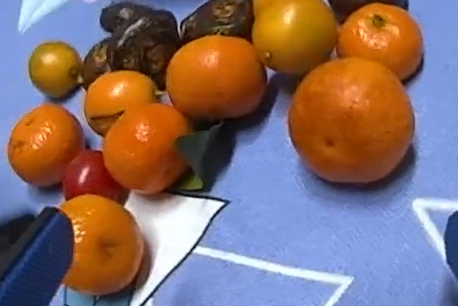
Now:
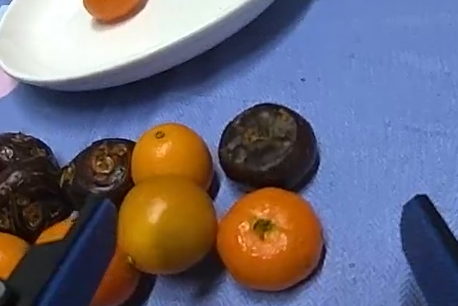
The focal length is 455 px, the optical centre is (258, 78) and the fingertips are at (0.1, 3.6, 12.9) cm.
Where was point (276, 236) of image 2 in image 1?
[390, 27]
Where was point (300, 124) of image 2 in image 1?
out of view
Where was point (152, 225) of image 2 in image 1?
[287, 23]
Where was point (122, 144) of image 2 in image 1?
out of view
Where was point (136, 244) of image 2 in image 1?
[274, 38]
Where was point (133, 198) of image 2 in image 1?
[265, 12]
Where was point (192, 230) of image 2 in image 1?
[321, 26]
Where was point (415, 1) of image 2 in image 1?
out of view
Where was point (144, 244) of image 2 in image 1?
[282, 37]
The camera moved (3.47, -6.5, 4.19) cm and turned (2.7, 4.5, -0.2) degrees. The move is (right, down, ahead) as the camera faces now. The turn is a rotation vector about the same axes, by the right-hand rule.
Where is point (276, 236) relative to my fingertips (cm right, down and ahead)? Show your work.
Match in image 1: (390, 27)
Lens distortion: small
With the camera's turn undone = (390, 27) rotated by (-2.7, -4.5, 0.2) degrees = (352, 50)
Disparity in y = 50 − 236 = -186 px
Pixels from centre = 50 − 78 = -28 px
Depth = (focal length × move down − pixels from centre × move ahead) / disparity = (455 × (-6.5) − (-28) × 4.19) / (-186) = (-2957.5 − (-117.32)) / (-186) = -2840.18 / (-186) = 15.3 cm
Right of the camera ≈ 0.6 cm
Down from the camera ≈ 5.5 cm
Offset = (right, down, depth) − fingertips = (0.6, 5.5, 15.3) − (0.1, 3.6, 12.9) = (0.5, 1.9, 2.4) cm
Would the fingertips close on that exact spot? no
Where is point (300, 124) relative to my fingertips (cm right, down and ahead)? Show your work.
Match in image 1: out of view, so can't triangulate
Depth by eye ≈ 18.9 cm
Right of the camera = (x − centre x) × depth / focal length = (300 − 258) × 18.9 / 455 = 1.7 cm
Down from the camera = (y − centre y) × depth / focal length = (124 − 78) × 18.9 / 455 = 1.9 cm
Offset = (right, down, depth) − fingertips = (1.7, 1.9, 18.9) − (0.1, 3.6, 12.9) = (1.6, -1.7, 6.0) cm
Would the fingertips close on that exact spot? no
